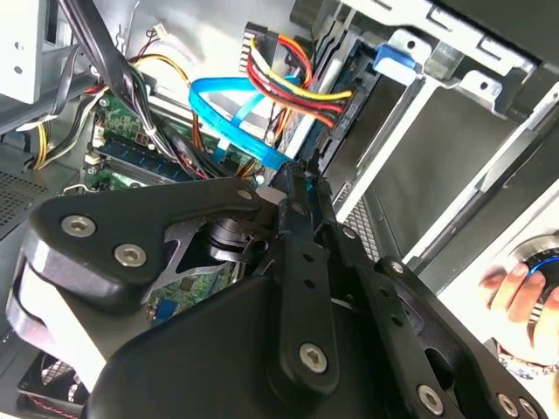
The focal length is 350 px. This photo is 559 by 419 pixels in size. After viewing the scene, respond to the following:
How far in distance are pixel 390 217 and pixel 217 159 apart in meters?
0.140

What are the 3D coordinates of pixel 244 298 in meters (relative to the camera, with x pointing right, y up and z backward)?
(-0.008, -0.020, -0.077)

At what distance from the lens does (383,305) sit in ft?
0.287

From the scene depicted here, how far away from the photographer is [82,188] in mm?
329

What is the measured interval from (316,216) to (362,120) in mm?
54

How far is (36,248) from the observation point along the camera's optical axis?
64 mm

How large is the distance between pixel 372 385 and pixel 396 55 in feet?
0.398

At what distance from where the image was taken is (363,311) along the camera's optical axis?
88mm

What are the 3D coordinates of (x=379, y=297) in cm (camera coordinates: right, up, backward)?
(2.6, -2.3, -9.0)

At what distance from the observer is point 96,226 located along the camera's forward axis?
0.234ft

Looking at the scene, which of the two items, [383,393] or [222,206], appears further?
[222,206]

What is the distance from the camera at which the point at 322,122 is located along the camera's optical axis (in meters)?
0.164

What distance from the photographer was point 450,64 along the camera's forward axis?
0.144m

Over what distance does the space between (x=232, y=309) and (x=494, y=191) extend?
133 mm

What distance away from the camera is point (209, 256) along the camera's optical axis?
107 millimetres

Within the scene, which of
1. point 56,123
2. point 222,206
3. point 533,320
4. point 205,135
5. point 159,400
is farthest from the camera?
point 533,320

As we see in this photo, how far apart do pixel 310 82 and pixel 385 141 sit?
0.068 metres

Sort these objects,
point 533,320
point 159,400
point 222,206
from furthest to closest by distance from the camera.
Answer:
point 533,320 → point 222,206 → point 159,400

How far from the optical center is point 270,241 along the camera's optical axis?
0.363 ft

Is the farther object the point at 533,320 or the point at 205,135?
the point at 533,320

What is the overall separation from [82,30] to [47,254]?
0.151 meters

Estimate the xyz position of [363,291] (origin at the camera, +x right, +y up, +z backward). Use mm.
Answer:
(23, -22, -91)
